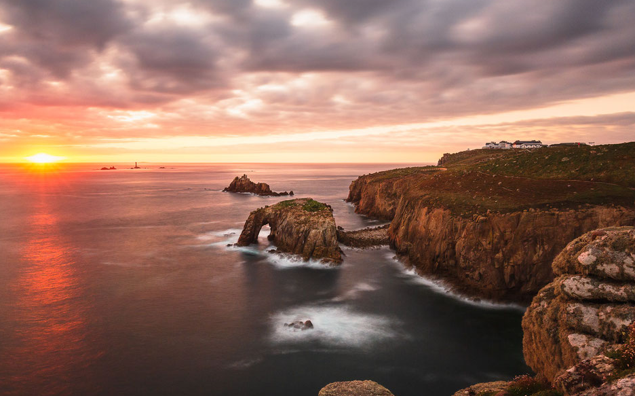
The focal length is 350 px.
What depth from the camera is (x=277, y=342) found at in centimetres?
3509

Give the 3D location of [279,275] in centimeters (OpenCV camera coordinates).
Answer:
(-602, 1217, 5412)

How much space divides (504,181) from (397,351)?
37052 mm

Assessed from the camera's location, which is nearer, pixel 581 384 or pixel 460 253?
pixel 581 384

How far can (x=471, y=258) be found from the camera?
46.2m

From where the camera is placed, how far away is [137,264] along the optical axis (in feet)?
194

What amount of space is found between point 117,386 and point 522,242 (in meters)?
44.8

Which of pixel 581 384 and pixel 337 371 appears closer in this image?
pixel 581 384

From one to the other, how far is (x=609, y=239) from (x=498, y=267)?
26416 millimetres

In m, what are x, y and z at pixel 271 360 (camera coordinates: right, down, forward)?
(-4.32, 15.07, 31.94)

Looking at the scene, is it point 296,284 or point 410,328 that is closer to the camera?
point 410,328

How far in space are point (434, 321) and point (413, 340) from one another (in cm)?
498

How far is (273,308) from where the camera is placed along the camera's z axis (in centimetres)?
4317

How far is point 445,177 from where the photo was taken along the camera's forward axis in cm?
6689

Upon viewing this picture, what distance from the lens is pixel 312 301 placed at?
4535 cm

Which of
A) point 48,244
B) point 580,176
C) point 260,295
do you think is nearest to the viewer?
point 260,295

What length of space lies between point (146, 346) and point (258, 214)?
133 ft

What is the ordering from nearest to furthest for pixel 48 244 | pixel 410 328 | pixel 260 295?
pixel 410 328
pixel 260 295
pixel 48 244

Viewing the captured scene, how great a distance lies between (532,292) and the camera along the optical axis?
138 ft

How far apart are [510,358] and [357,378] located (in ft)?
49.0

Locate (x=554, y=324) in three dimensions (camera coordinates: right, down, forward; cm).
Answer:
(1285, 690, 1973)

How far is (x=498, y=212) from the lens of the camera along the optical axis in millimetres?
46535

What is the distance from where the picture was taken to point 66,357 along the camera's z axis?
3095 cm
